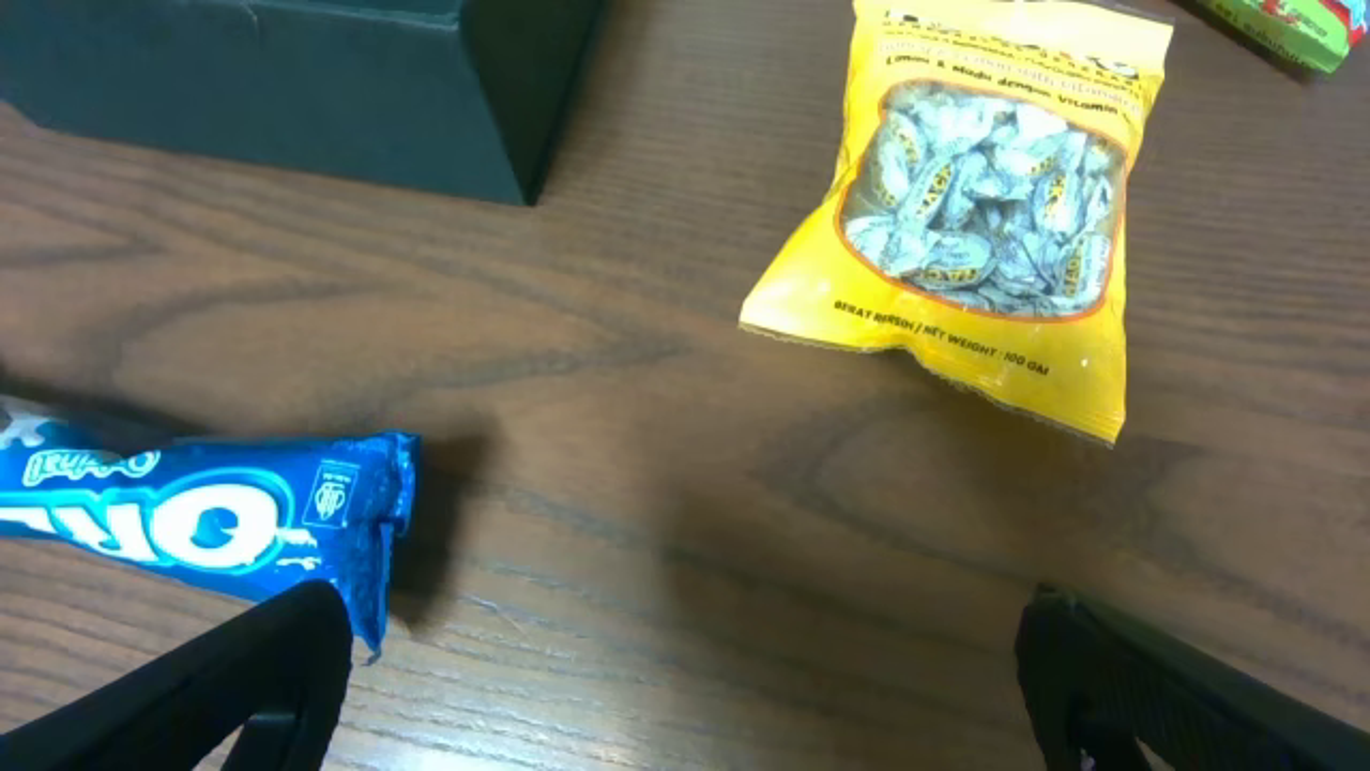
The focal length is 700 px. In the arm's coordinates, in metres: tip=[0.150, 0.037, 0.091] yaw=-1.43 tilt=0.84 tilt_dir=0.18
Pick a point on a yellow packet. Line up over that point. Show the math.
Yellow packet: pixel (949, 260)
Spot straight below the gripper: (695, 662)
Gap right in the image: about 0.075 m
Gap up in the image: about 0.108 m
Image right, in the arm's axes = (cos(yaw), sin(yaw)) = (cos(-1.43), sin(-1.43)) = (0.140, -0.990)
Image up, in the arm's axes = (-sin(yaw), cos(yaw)) = (0.990, 0.140)
Move = gap right * image right + gap up * image up = 0.075 * (0.140, -0.990) + 0.108 * (0.990, 0.140) = (0.117, -0.059) m
Target = tip + move = (0.150, 0.037) + (0.117, -0.059) = (0.267, -0.022) m
Length of the move = sqrt(0.117^2 + (-0.059)^2) = 0.131 m
Lined up to begin with (within 0.02 m)? 0.131 >= 0.02, so no
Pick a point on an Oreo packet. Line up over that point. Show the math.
Oreo packet: pixel (245, 517)
Spot straight below the gripper: (695, 662)
Gap right in the image: about -0.109 m
Gap up in the image: about 0.031 m
Image right, in the arm's axes = (cos(yaw), sin(yaw)) = (cos(-1.43), sin(-1.43)) = (0.140, -0.990)
Image up, in the arm's axes = (-sin(yaw), cos(yaw)) = (0.990, 0.140)
Move = gap right * image right + gap up * image up = -0.109 * (0.140, -0.990) + 0.031 * (0.990, 0.140) = (0.015, 0.112) m
Target = tip + move = (0.150, 0.037) + (0.015, 0.112) = (0.165, 0.149) m
Length of the move = sqrt(0.015^2 + 0.112^2) = 0.113 m
Lined up to begin with (within 0.02 m)? 0.113 >= 0.02, so no
